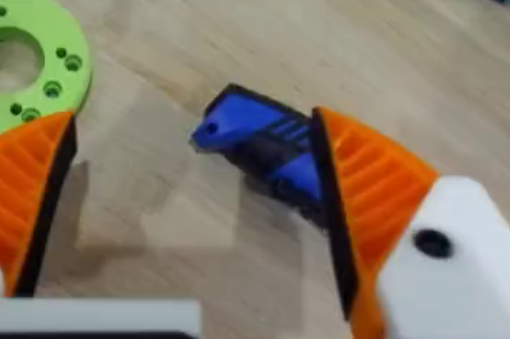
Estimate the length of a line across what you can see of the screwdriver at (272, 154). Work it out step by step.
Physical size ≈ 4.9 cm
Opposite edges: (255, 183), (299, 111)
Size in the image = √((299 − 255)² + (183 − 111)²) = 84 px
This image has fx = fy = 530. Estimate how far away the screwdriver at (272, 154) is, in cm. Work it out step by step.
Depth = focal length × physical size / size in the image = 530 × 4.9 / 84 = 30.9 cm
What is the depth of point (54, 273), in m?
0.28
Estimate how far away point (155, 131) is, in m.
0.32
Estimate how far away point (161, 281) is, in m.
0.29
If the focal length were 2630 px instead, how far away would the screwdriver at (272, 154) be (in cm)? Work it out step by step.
Depth = focal length × physical size / size in the image = 2630 × 4.9 / 84 = 153.4 cm
